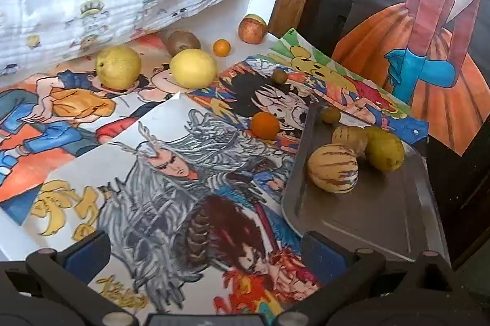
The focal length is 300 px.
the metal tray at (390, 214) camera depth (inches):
11
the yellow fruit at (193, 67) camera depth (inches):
14
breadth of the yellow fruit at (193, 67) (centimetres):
6
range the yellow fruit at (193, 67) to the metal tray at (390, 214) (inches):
12
